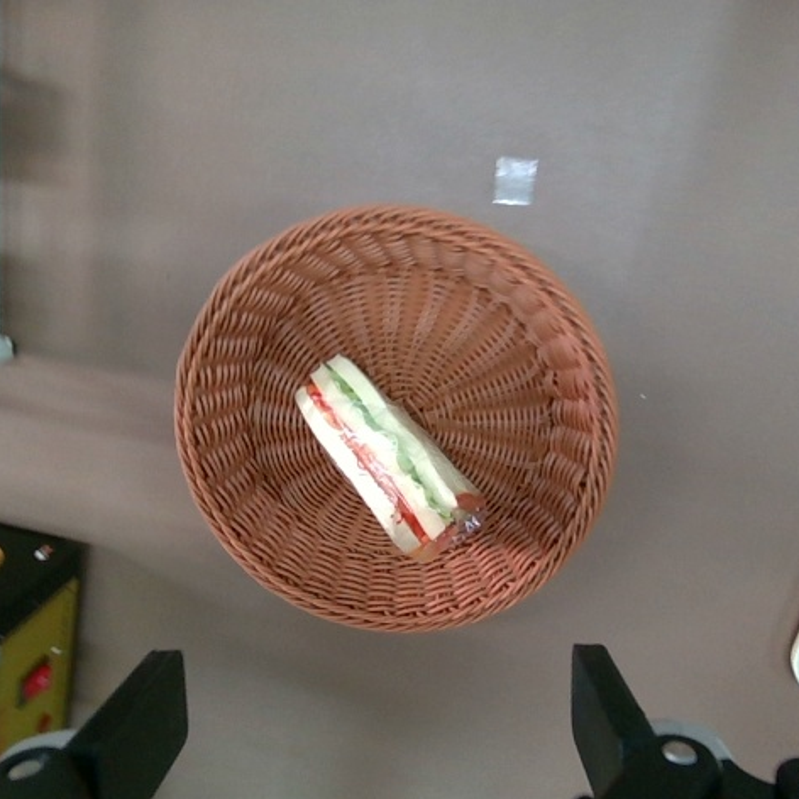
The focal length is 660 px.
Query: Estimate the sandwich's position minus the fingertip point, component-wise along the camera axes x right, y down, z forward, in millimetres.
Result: -9, -28, 241
